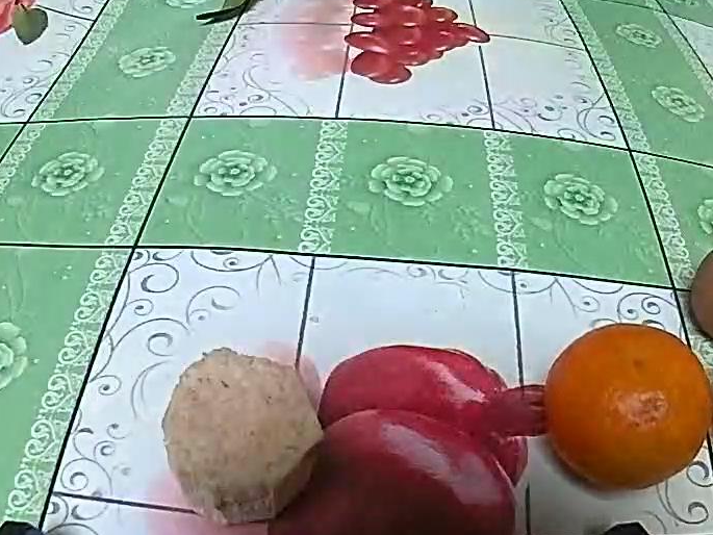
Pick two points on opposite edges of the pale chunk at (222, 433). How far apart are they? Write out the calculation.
Real size ≈ 2.4 cm
Edges: (165, 415), (312, 461)
Size in the image = √((312 − 165)² + (461 − 415)²) = 154 px
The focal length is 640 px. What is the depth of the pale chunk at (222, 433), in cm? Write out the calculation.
Depth = focal length × real size ÷ size in the image = 640 × 2.4 ÷ 154 = 10.0 cm
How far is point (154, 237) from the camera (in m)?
0.154
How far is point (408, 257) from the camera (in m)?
0.150
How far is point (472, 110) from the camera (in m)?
0.187
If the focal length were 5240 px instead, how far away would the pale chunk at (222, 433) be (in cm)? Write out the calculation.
Depth = focal length × real size ÷ size in the image = 5240 × 2.4 ÷ 154 = 81.7 cm
